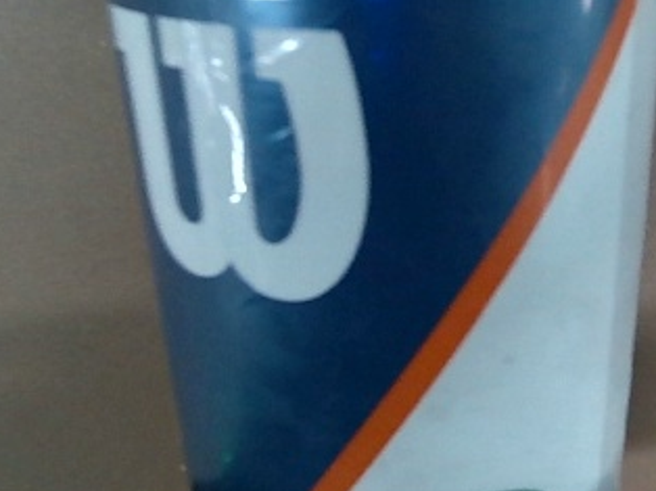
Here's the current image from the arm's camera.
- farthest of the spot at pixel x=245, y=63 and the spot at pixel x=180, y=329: the spot at pixel x=180, y=329
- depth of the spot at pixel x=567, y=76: 8.6 cm
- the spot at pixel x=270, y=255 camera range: 9.3 cm
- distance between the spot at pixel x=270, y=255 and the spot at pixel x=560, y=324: 3.6 cm
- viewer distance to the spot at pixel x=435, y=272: 9.0 cm
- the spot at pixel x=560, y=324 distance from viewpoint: 9.6 cm
